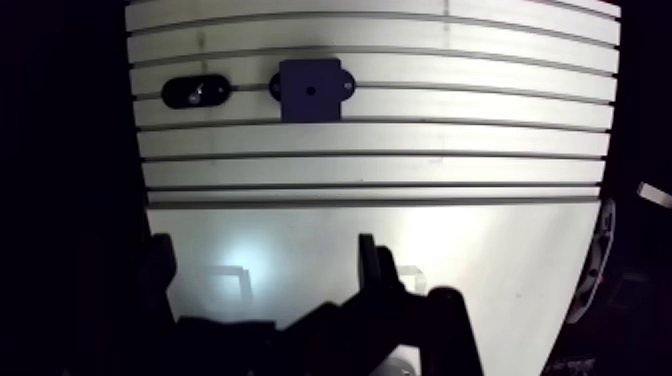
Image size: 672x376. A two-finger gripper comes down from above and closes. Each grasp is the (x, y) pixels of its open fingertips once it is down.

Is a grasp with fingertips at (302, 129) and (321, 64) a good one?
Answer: No

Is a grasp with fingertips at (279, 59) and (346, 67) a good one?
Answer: Yes

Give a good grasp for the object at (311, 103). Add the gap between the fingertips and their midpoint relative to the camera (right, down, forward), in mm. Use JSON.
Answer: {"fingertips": [[277, 88], [346, 87]], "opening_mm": 90, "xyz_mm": [-26, -142, 479]}

